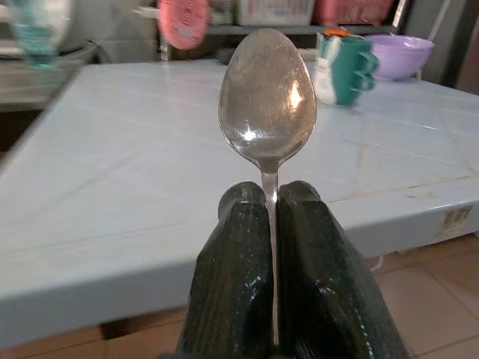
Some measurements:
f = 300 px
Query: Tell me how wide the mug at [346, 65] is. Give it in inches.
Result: Just about 3.3 inches.
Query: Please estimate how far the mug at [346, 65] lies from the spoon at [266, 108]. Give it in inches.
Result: 14.3 inches or so.
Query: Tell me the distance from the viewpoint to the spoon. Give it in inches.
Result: The camera is 4.6 inches from the spoon.
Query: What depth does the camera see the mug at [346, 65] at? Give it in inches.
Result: Close to 16.7 inches.
